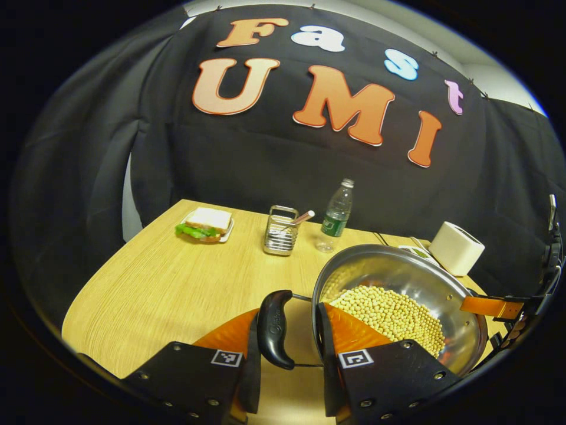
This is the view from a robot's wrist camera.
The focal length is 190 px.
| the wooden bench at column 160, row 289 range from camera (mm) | 253 |
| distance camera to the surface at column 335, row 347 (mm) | 72 |
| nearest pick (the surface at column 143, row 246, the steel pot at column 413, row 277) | steel pot at column 413, row 277 |
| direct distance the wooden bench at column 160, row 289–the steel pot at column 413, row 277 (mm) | 429 |
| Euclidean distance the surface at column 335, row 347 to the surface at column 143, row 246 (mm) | 433 |
